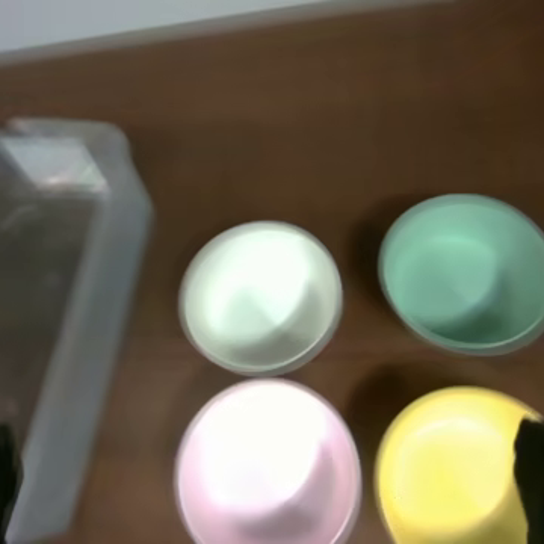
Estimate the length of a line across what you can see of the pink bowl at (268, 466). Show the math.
Physical span ≈ 12.2 cm
Edges: (177, 461), (358, 461)
Span in the image = 358 − 177 = 181 px
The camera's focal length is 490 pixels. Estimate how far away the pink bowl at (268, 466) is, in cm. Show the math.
Depth = focal length × physical span / span in the image = 490 × 12.2 / 181 = 33.0 cm
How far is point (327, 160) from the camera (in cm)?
47.7
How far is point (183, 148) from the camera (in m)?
0.515
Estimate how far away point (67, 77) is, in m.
0.596
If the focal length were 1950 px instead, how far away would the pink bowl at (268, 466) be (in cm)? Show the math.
Depth = focal length × physical span / span in the image = 1950 × 12.2 / 181 = 131.4 cm
